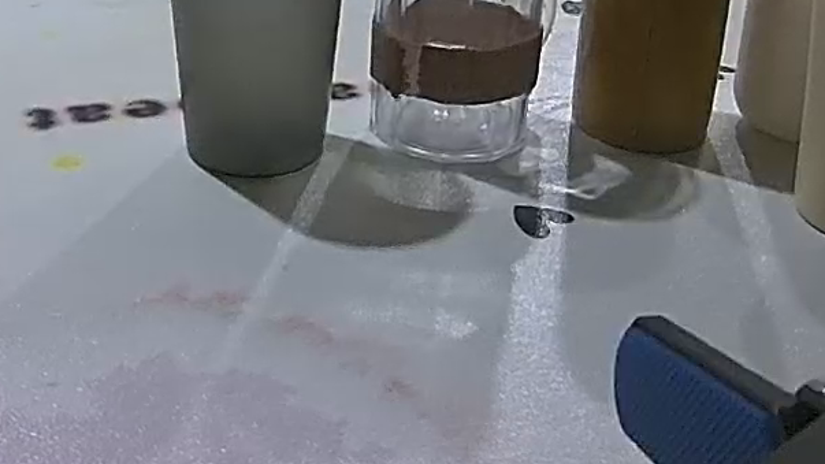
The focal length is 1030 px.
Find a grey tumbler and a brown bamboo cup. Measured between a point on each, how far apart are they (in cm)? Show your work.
Grey tumbler: at (257, 26), depth ≈ 39.1 cm
Brown bamboo cup: at (654, 6), depth ≈ 41.9 cm
Gap in the image plane ≈ 17.0 cm
Depth gap = 41.9 - 39.1 = 2.8 cm
Straight-line distance = √(gap in the image plane² + depth gap²) = √(17.0² + 2.8²) = 17.2 cm
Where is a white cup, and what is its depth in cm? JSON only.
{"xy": [781, 19], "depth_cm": 42.8}
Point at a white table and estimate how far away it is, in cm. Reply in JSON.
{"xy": [227, 403], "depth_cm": 28.8}
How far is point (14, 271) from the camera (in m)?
0.348
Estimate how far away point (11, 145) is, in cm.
43.9
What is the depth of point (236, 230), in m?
0.377
